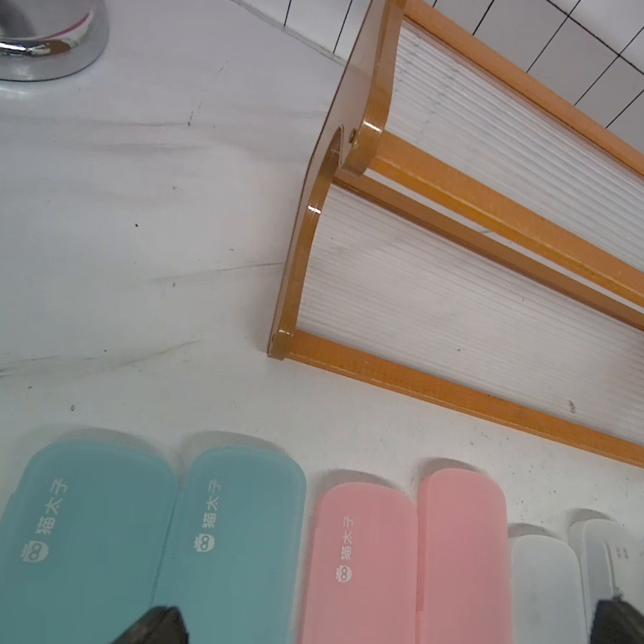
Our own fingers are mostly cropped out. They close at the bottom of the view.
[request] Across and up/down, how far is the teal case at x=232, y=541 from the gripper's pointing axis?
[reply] left: 0.08m / down: 0.11m
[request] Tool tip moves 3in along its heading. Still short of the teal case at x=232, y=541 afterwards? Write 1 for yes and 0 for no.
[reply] 1
